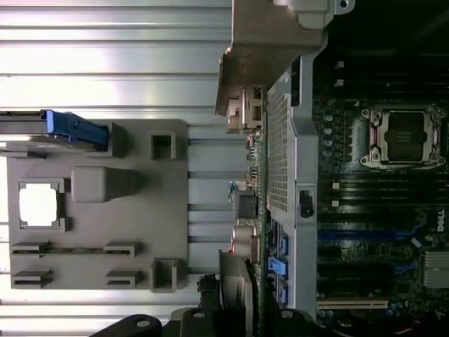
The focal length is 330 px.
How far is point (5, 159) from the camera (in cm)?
40.9
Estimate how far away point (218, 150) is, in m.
0.407
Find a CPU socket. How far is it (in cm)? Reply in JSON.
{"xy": [403, 130], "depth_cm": 38.8}
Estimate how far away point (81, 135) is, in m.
0.293
